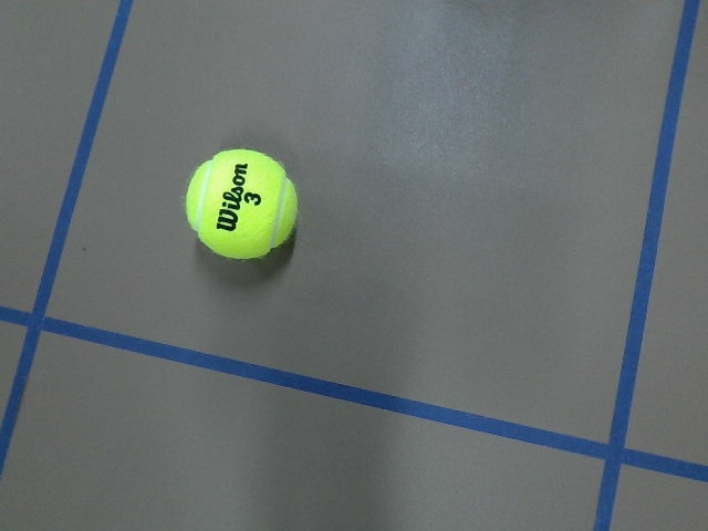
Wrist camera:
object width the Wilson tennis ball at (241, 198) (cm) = 6.6
